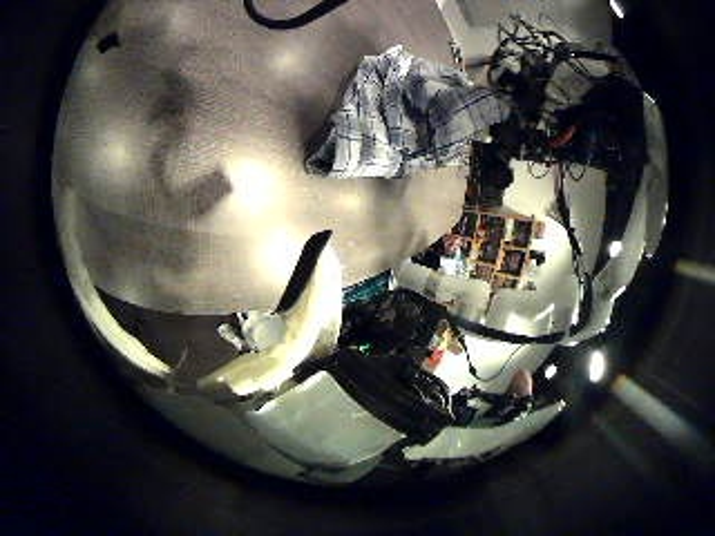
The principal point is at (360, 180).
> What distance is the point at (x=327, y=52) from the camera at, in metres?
Approximately 0.187 m.
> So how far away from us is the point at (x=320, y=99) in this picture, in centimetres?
19.2 cm.
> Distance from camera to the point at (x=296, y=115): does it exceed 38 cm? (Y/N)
N
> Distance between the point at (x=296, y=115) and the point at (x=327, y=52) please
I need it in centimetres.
It comes to 10.2 cm.
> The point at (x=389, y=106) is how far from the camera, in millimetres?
233 mm.
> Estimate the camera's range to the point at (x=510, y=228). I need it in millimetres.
1662 mm from the camera.
